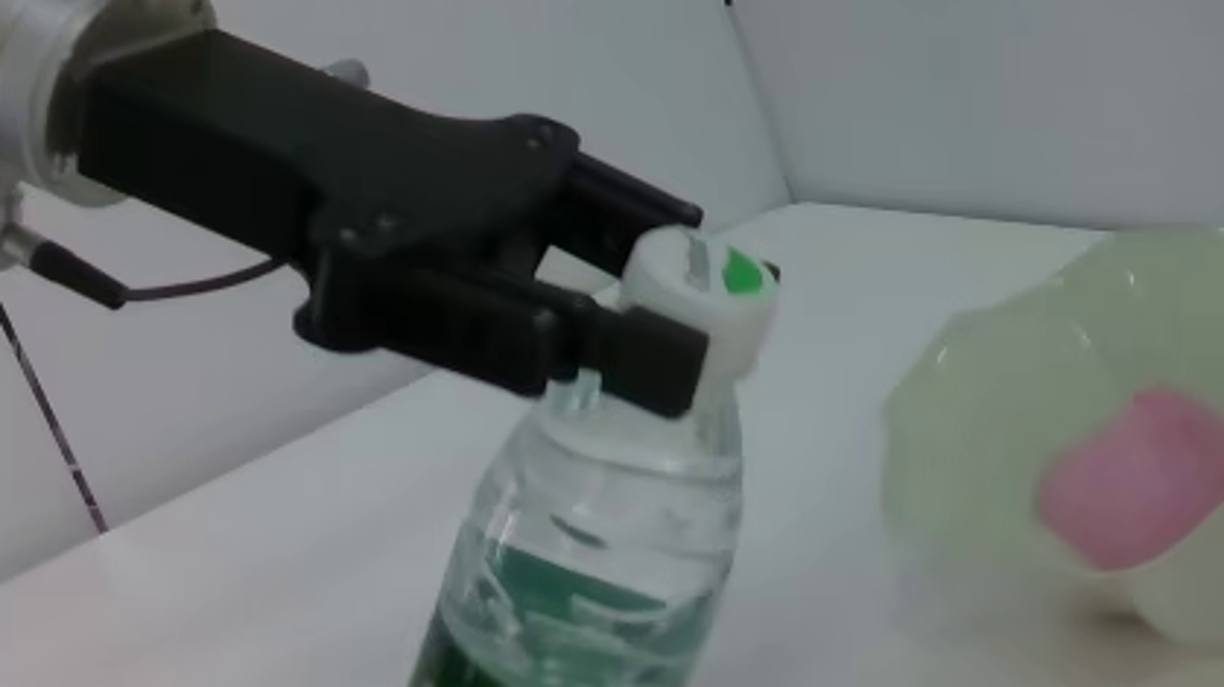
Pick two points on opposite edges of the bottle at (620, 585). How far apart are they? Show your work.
Actual size ≈ 5.6 cm
Edge pixels: (463, 531), (712, 617)
Size in pixels = √((712 − 463)² + (617 − 531)²) = 263 px
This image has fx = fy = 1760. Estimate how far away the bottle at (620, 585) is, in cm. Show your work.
Depth = focal length × actual size / size in pixels = 1760 × 5.6 / 263 = 37.5 cm
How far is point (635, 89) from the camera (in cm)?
99.0
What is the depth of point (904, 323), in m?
0.778
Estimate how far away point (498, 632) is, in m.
0.372
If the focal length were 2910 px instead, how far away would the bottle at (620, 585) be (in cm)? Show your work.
Depth = focal length × actual size / size in pixels = 2910 × 5.6 / 263 = 62.0 cm
